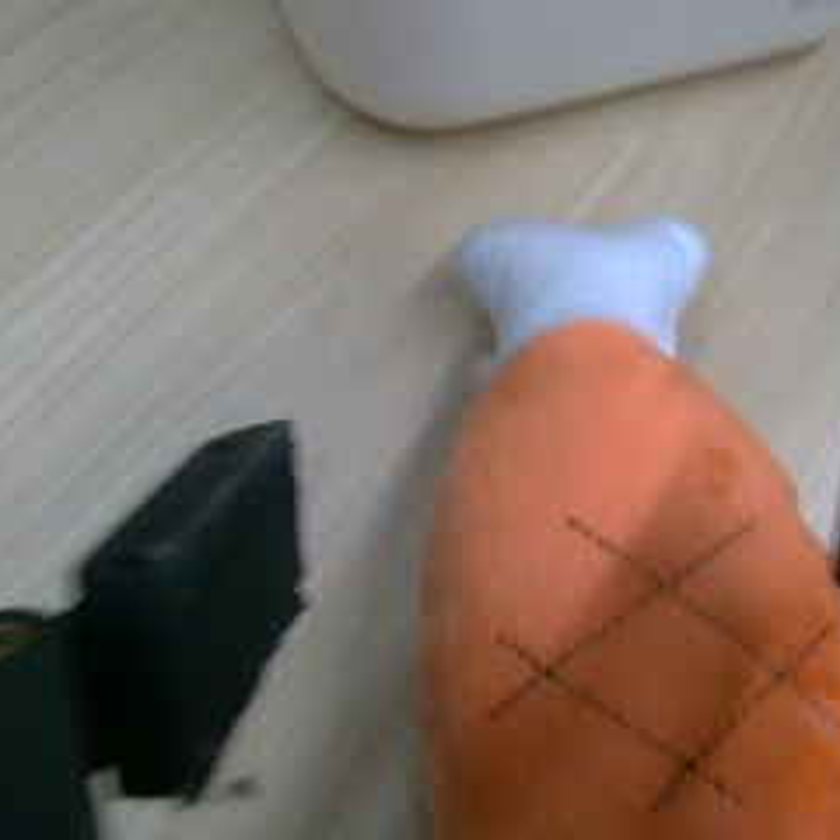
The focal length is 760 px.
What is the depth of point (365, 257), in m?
0.18
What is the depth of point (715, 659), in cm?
11.5
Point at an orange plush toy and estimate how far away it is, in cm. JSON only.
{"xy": [649, 673], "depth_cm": 11.3}
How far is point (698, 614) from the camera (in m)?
0.12
